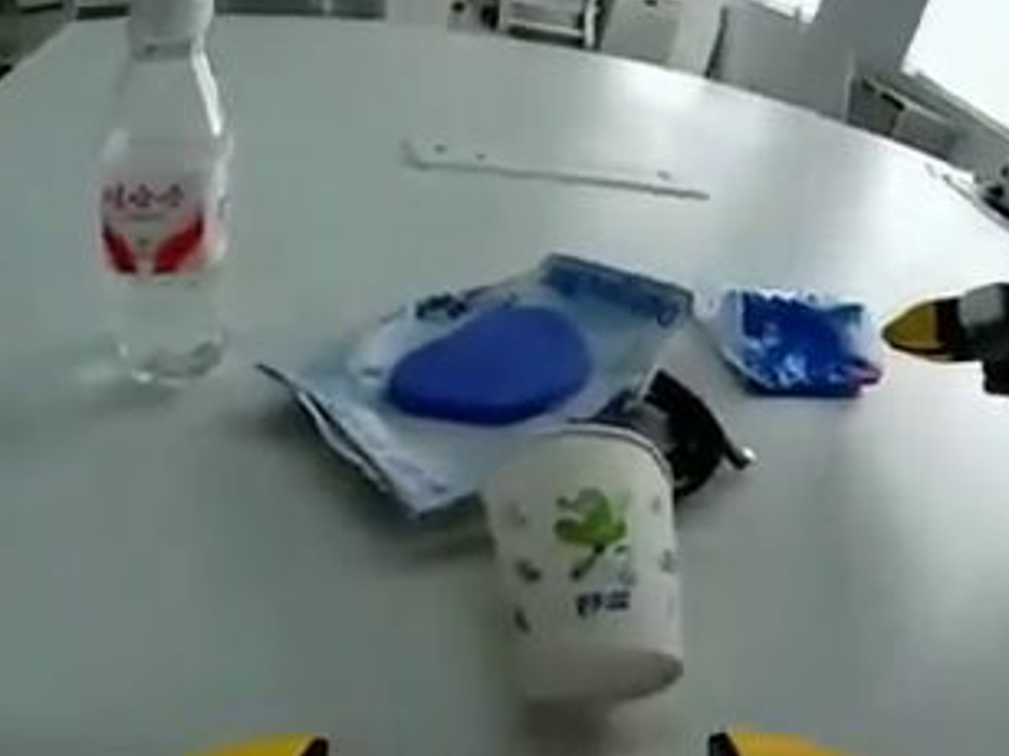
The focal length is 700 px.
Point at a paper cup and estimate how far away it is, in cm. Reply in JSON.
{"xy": [586, 567], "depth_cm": 20.6}
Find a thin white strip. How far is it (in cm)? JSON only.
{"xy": [550, 169], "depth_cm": 57.7}
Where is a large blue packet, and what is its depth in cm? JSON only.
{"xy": [484, 363], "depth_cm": 32.2}
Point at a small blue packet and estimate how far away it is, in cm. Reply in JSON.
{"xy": [790, 340], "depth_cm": 43.7}
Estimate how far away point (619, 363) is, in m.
0.34
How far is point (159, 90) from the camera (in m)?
0.20
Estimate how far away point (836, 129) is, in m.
1.22
